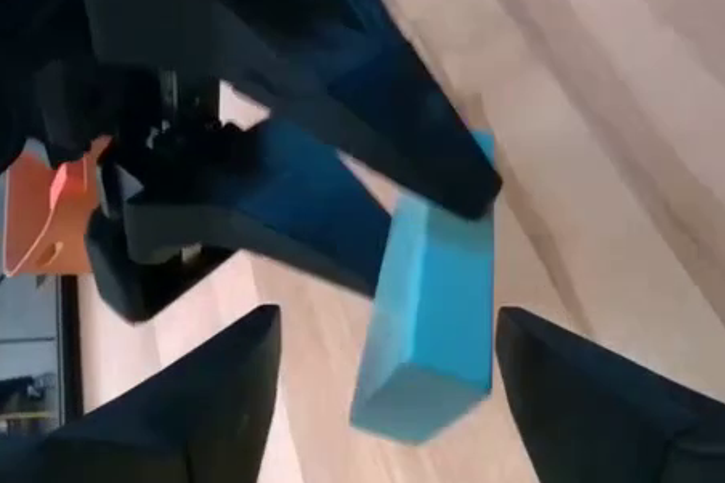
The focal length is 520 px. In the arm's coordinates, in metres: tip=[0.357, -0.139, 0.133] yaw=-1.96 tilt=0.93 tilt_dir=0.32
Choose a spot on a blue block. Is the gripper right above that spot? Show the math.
Blue block: at (427, 355)
Spot straight below the gripper: (599, 370)
Error right in the picture: about 0.026 m (measured in the arm's xy plane; from this camera angle, the point appears left of the landing spot)
Error up in the picture: about -0.007 m (measured in the arm's xy plane; from this camera angle, the point appears above the landing spot)
Picture right, in the arm's axes = (cos(yaw), sin(yaw)) = (cos(-1.96), sin(-1.96)) = (-0.379, -0.925)
Picture up, in the arm's axes = (-sin(yaw), cos(yaw)) = (0.925, -0.379)
Move = error right * picture right + error up * picture up = 0.026 * (-0.379, -0.925) + (-0.007) * (0.925, -0.379) = (-0.016, -0.021) m
Target = tip + move = (0.357, -0.139) + (-0.016, -0.021) = (0.341, -0.160) m
Length of the move = sqrt((-0.016)^2 + (-0.021)^2) = 0.026 m
Lined up (within 0.02 m)? 0.026 >= 0.02, so no
